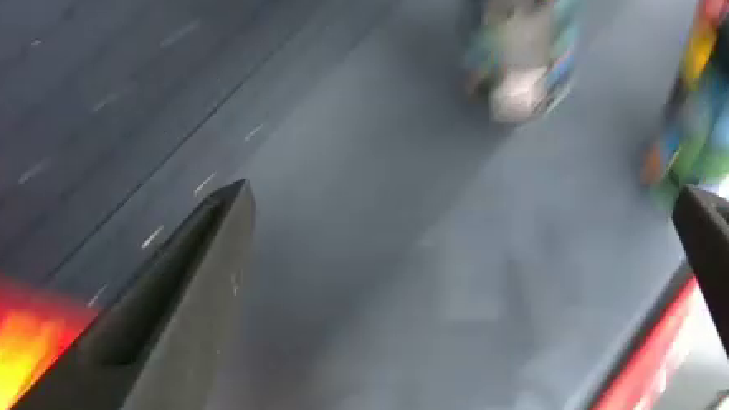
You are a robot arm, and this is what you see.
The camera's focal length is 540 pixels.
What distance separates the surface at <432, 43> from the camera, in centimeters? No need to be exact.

42 cm.

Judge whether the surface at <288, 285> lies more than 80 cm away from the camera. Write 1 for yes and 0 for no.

0

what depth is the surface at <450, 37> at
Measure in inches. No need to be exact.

16 in.

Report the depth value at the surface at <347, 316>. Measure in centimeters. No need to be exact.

34 cm.

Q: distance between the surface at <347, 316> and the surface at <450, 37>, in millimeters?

226 mm.

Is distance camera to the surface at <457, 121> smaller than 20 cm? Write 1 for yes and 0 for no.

0

